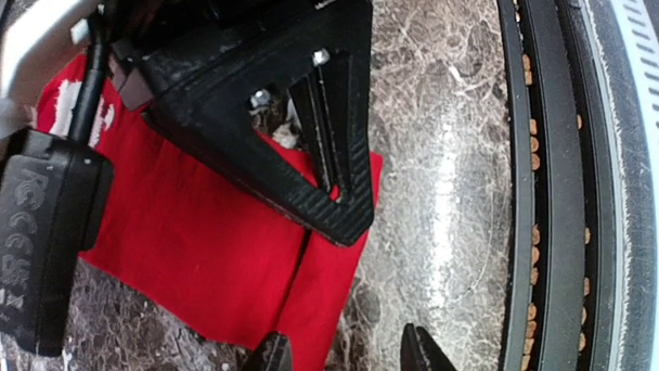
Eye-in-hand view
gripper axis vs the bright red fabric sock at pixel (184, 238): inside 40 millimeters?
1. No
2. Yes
1. No
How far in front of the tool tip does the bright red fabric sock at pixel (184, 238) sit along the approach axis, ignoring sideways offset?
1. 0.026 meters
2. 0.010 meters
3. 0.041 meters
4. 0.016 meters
3. 0.041 meters
